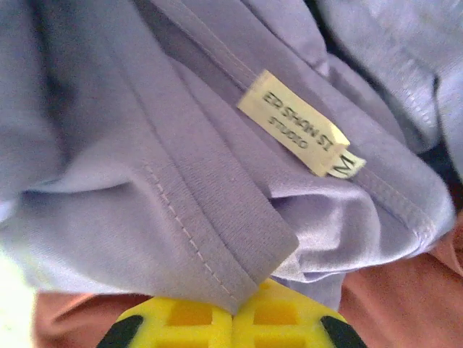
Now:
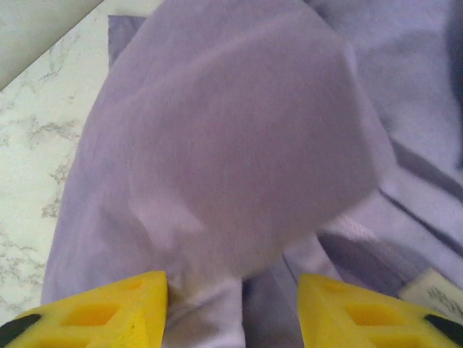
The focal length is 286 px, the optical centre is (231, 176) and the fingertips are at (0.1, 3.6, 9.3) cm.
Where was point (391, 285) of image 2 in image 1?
[230, 93]
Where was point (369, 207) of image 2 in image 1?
out of view
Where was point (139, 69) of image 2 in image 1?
out of view
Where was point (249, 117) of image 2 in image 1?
out of view
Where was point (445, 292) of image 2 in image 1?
[282, 98]
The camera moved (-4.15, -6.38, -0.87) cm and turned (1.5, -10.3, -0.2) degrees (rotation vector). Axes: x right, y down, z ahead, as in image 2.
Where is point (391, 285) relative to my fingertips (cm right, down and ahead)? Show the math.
Same point in image 1: (230, 93)
Lens distortion: small
With the camera's turn undone = (230, 93) rotated by (-1.5, 10.3, 0.2) degrees = (282, 100)
Disparity in y = 100 − 285 = -185 px
Pixels from centre = 100 − 176 = -76 px
Depth = (focal length × move down − pixels from centre × move ahead) / disparity = (286 × (-6.38) − (-76) × (-0.87)) / (-185) = (-1824.68 − 66.12) / (-185) = -1890.8 / (-185) = 10.2 cm
Right of the camera = (x − centre x) × depth / focal length = (391 − 231) × 10.2 / 286 = 5.7 cm
Down from the camera = (y − centre y) × depth / focal length = (285 − 176) × 10.2 / 286 = 3.9 cm
Offset = (right, down, depth) − fingertips = (5.7, 3.9, 10.2) − (0.1, 3.6, 9.3) = (5.6, 0.3, 0.9) cm
Would the fingertips close on that exact spot? no
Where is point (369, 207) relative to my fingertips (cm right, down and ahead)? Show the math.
Same point in image 1: out of view, so can't triangulate
Depth by eye ≈ 9.3 cm
Right of the camera = (x − centre x) × depth / focal length = (369 − 231) × 9.3 / 286 = 4.5 cm
Down from the camera = (y − centre y) × depth / focal length = (207 − 176) × 9.3 / 286 = 1.0 cm
Offset = (right, down, depth) − fingertips = (4.5, 1.0, 9.3) − (0.1, 3.6, 9.3) = (4.4, -2.6, 0.0) cm
Would the fingertips close on that exact spot? no
